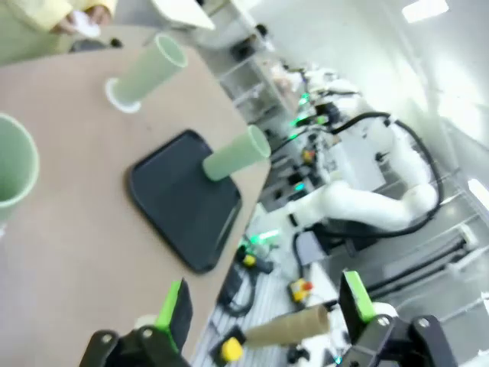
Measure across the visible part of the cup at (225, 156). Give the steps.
Real size ≈ 17.8 cm
Edge pixels: (203, 167), (266, 138)
Apparent size = sqrt((266 - 203)^2 + (167 - 138)^2) = 69 px
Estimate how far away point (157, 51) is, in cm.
47.0
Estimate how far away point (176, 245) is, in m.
0.501
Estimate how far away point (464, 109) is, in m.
2.125
